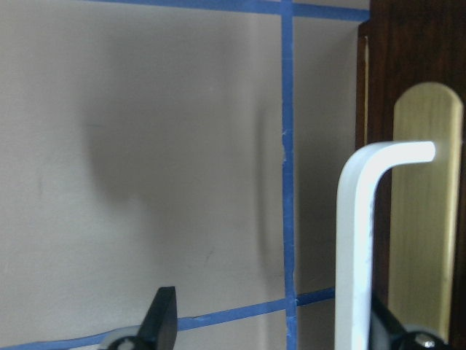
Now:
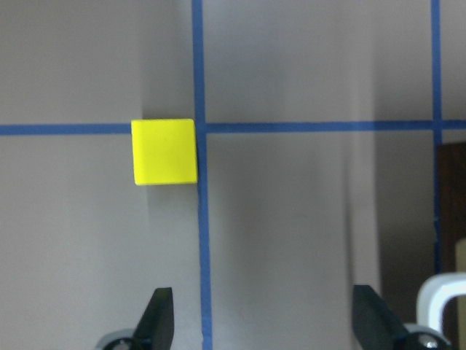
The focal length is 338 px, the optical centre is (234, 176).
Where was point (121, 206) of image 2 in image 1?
out of view
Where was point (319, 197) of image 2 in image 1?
[123, 101]
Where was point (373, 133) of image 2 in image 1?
[200, 11]
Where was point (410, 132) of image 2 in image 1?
[251, 15]
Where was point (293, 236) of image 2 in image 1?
[86, 157]
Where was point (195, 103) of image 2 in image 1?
out of view
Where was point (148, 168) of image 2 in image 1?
out of view
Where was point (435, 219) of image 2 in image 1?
[285, 134]
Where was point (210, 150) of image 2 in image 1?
out of view
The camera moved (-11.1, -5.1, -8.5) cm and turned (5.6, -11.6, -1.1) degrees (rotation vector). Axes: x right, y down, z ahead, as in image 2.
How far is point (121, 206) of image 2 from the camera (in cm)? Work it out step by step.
Same point in image 1: out of view, so can't triangulate
Estimated depth ≈ 31.9 cm
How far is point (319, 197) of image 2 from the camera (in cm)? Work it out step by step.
Same point in image 1: (123, 101)
Lens distortion: small
Without the rotation = (123, 101) rotated by (-5.6, 11.6, 1.1) degrees = (197, 136)
Disparity in x = 197 - 319 = -122 px
Pixels from centre = 197 - 234 = -37 px
Depth = (focal length × move right - pixels from centre × move ahead) / disparity = (338 × (-11.1) - (-37) × (-8.5)) / (-122) = (-3751.8 - 314.5) / (-122) = -4066.3 / (-122) = 33.3 cm
